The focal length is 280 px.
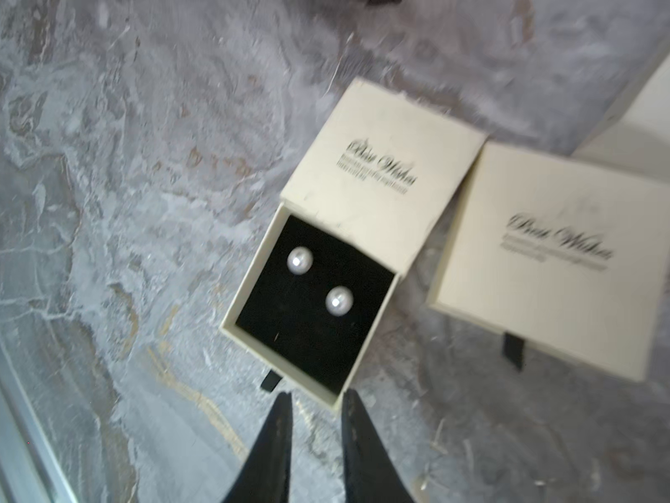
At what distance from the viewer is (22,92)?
263mm

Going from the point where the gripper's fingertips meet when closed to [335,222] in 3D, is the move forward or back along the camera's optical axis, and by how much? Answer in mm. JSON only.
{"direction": "forward", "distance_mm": 52}

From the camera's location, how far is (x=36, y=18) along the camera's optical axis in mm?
283

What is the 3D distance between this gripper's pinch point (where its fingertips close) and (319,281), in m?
0.070

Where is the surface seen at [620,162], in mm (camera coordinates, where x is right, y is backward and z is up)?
(149, -156, 44)

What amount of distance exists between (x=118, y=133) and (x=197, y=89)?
7.9cm

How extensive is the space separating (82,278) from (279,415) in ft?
0.731

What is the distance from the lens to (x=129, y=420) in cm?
18.1

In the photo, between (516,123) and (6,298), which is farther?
(6,298)

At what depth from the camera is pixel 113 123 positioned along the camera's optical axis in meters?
0.234

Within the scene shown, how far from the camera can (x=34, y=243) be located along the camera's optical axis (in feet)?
0.730

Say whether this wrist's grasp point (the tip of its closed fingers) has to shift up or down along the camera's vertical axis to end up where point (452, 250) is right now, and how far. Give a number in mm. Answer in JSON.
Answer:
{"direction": "up", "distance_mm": 50}

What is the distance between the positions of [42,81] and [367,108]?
0.337 m

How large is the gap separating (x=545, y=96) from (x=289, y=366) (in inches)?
8.51

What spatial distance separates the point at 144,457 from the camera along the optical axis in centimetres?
17.5

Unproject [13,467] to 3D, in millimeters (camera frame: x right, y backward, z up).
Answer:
(-228, -187, -143)

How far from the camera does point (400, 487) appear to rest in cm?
6.0

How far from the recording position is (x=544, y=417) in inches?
5.87

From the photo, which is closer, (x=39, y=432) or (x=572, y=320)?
(x=572, y=320)

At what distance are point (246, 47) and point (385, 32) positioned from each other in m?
0.113

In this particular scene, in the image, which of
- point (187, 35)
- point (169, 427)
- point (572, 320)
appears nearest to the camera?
point (572, 320)

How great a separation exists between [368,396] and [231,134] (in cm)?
19.6

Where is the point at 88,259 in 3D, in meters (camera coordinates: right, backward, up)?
(-0.195, -0.211, -0.006)

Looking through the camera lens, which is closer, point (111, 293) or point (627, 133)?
point (627, 133)

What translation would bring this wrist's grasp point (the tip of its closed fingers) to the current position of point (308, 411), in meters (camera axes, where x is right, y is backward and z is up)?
(-0.011, -0.070, -0.038)

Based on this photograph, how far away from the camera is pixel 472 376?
0.157 m

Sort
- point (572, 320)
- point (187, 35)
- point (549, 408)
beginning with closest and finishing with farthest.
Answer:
point (572, 320), point (549, 408), point (187, 35)
